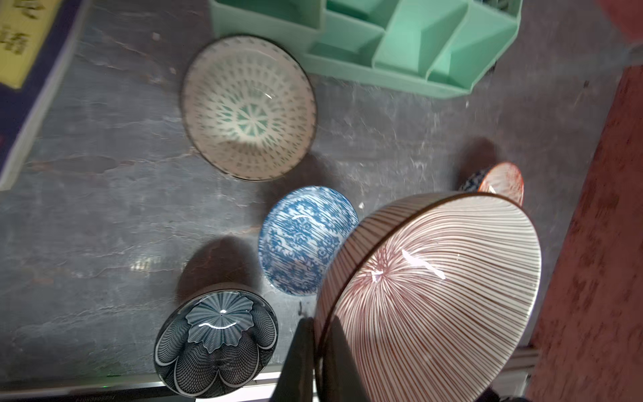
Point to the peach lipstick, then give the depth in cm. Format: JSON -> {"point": null, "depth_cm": null}
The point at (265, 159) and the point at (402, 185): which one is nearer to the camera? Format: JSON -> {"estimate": "point at (265, 159)"}
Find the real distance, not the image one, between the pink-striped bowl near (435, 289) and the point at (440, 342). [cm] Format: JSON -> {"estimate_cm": 2.8}
